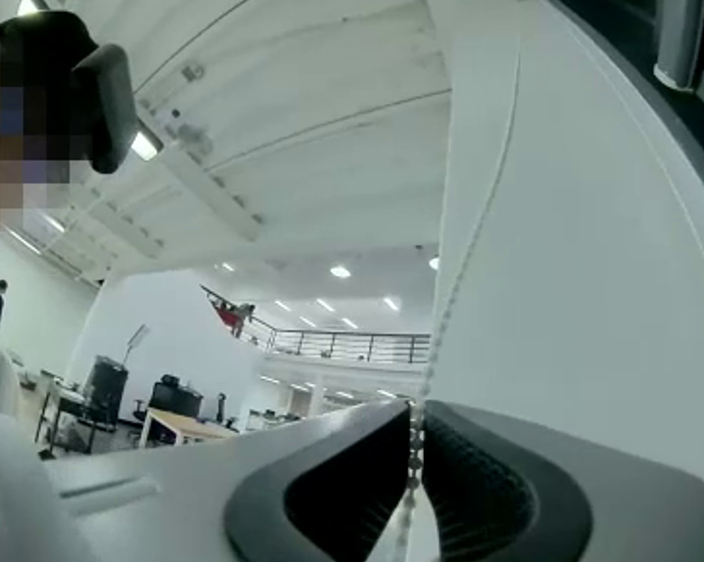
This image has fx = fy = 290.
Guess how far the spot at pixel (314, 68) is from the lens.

Its depth is about 1125 millimetres.

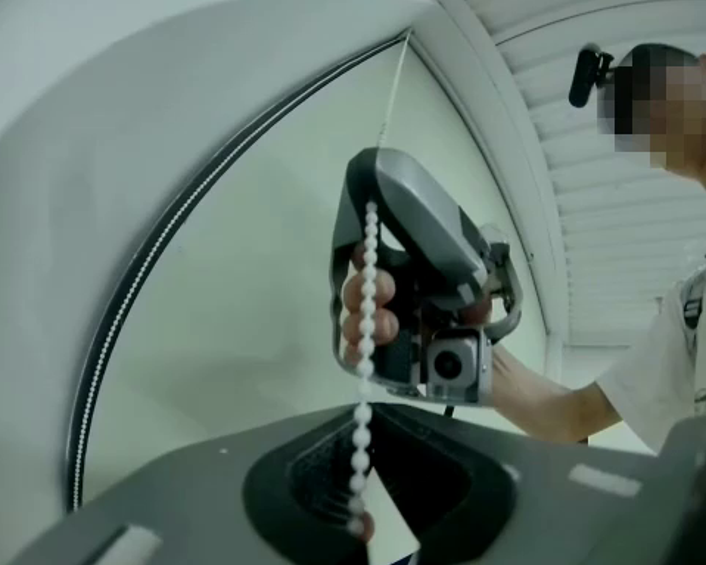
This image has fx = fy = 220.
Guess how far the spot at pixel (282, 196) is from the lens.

Its depth is about 305 millimetres.

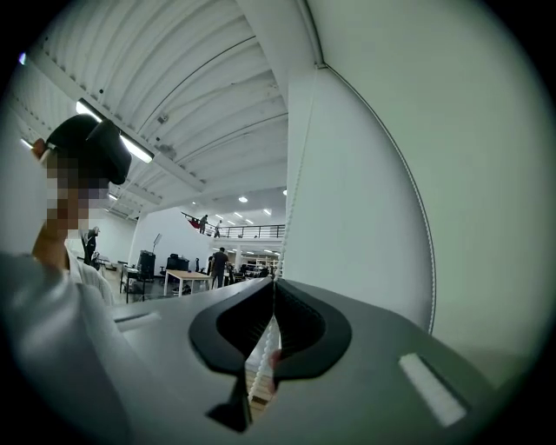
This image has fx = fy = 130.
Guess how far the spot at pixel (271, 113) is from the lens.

Its depth is about 975 millimetres.

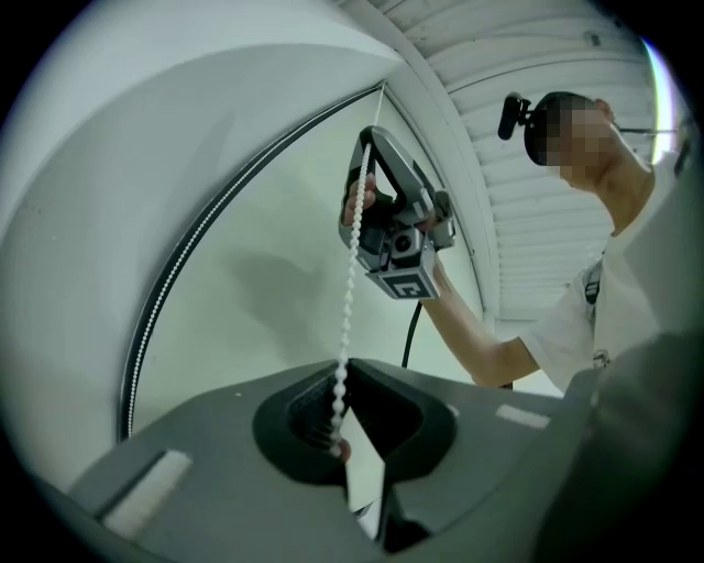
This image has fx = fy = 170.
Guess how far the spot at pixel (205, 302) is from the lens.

Its depth is about 192 millimetres.

